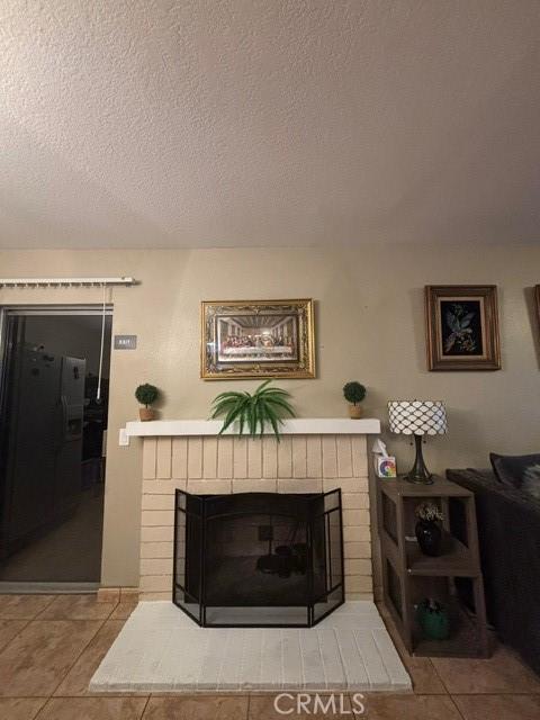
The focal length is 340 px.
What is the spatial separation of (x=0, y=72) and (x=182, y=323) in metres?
1.50

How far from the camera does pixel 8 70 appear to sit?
114cm

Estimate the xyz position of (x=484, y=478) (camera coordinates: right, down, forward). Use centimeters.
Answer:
(129, 71, 202)

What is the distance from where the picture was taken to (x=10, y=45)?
1.06 metres

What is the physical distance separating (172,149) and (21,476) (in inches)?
95.3

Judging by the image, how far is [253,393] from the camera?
2365 millimetres

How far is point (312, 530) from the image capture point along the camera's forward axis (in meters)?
1.98

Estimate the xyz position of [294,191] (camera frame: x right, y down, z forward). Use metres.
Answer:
(0.13, -0.91, 1.82)

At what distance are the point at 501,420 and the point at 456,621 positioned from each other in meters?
1.27

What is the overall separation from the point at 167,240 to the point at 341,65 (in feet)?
5.13

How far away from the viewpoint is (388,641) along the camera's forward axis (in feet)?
5.80

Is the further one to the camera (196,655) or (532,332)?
(532,332)

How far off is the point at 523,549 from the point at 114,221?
286 cm

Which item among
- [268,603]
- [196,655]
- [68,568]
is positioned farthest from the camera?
[68,568]

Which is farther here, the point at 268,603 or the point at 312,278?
the point at 312,278

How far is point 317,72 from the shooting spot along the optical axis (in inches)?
46.0

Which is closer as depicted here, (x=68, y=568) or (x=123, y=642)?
(x=123, y=642)

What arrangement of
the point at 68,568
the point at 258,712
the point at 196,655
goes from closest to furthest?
the point at 258,712, the point at 196,655, the point at 68,568

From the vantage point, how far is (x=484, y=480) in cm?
197

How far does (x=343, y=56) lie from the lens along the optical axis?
1.12m

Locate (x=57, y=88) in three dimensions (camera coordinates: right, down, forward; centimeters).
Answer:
(-76, -98, 121)

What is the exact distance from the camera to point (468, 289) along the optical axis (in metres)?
2.38

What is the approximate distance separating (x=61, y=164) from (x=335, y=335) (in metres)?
1.84
